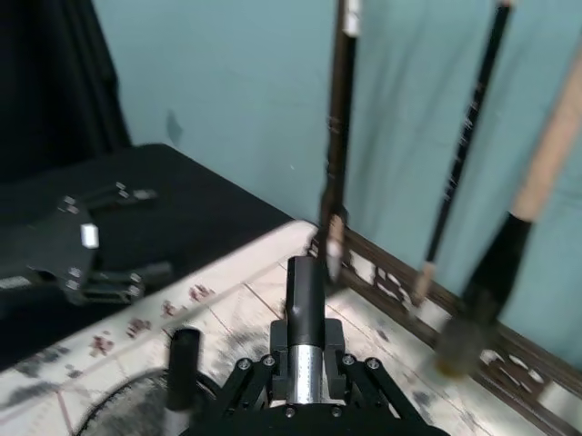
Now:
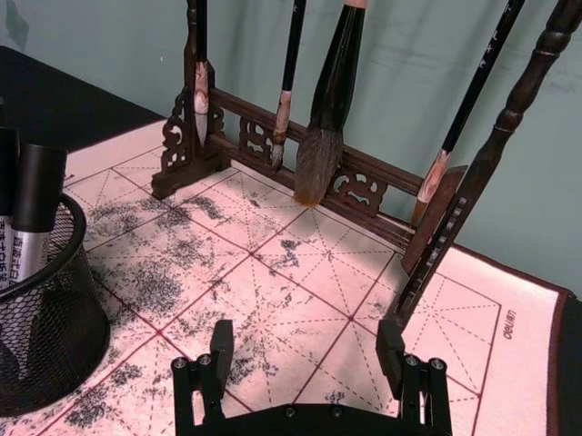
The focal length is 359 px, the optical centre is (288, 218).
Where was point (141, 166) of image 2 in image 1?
[271, 282]
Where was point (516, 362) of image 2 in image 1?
out of view
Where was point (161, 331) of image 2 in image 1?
out of view
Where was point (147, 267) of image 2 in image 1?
hidden
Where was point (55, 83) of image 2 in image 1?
[200, 182]
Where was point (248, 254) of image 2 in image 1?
hidden
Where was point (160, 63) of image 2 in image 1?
[290, 171]
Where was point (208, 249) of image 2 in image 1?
hidden
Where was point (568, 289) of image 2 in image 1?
out of view
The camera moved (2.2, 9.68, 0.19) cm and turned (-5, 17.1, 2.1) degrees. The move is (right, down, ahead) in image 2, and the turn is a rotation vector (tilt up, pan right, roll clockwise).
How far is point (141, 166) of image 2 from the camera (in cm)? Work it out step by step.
Match in image 1: (271, 282)
Lens distortion: small
Corrected for the turn = (271, 282) rotated by (5, -17.1, -2.1) degrees = (162, 255)
Shift in y = 255 - 166 = 89 px
Pixels from centre = 255 - 218 = 37 px
Depth = (focal length * move down - pixels from centre * move ahead) / shift = (359 * 9.68 - 37 * 0.19) / 89 = (3475.12 - 7.03) / 89 = 3468.09 / 89 = 39.0 cm
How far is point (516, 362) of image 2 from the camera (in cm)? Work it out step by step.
Match in image 1: out of view, so can't triangulate
Estimated depth ≈ 26.1 cm
